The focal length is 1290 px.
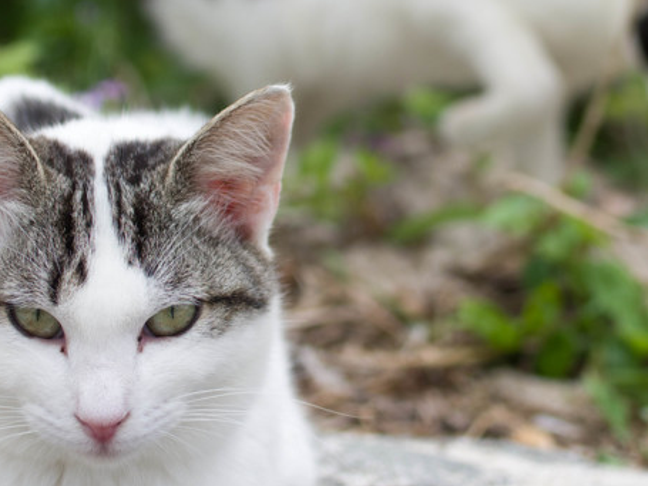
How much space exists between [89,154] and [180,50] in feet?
9.75

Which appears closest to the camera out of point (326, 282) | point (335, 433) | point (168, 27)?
point (335, 433)

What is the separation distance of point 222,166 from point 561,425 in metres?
1.69

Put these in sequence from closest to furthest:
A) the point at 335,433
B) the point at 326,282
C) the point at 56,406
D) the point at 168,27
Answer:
the point at 56,406
the point at 335,433
the point at 326,282
the point at 168,27

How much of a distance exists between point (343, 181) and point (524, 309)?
1.02 metres

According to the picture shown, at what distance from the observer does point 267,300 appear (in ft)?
6.13

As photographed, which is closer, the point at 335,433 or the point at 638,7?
the point at 335,433

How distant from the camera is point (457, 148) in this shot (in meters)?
4.98

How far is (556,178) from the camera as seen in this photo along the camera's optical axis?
4.84 meters

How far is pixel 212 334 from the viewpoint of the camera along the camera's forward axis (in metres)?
1.75

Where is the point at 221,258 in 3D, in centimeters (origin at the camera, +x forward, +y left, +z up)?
(180, 14, -2)

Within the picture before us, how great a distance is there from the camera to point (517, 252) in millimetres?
3882

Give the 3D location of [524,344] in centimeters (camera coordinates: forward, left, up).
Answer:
(351, -55, -27)

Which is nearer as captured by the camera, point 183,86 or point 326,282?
point 326,282

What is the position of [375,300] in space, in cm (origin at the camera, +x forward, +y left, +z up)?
(375, -15, -16)

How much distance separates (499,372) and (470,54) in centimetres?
140

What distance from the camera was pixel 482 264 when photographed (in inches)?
156

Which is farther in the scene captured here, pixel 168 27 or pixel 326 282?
pixel 168 27

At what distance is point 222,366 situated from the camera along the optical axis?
69.6 inches

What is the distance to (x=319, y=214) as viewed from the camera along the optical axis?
13.3 ft

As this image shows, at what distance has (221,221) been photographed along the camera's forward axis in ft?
6.11

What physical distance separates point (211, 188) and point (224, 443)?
1.18ft

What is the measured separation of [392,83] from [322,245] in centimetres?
106
